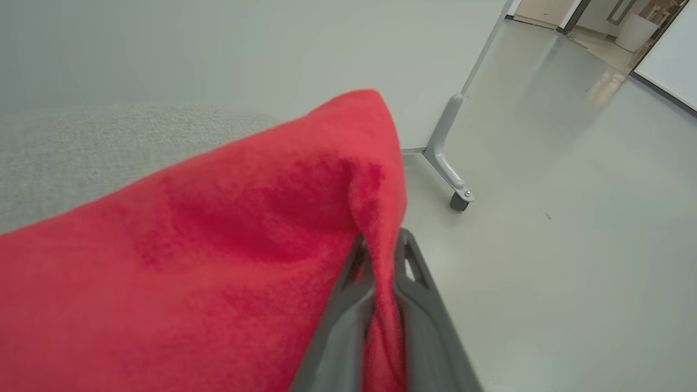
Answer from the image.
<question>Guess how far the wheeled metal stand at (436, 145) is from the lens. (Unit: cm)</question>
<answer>87.7 centimetres.</answer>
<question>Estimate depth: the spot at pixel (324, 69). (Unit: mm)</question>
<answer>637 millimetres.</answer>
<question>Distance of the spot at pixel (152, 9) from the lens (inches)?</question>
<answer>18.2 inches.</answer>
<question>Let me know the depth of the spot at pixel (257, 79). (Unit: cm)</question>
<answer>59.3 centimetres.</answer>
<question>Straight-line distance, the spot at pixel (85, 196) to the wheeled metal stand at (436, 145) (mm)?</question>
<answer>791 millimetres.</answer>
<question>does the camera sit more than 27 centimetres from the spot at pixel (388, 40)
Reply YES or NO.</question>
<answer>YES.</answer>
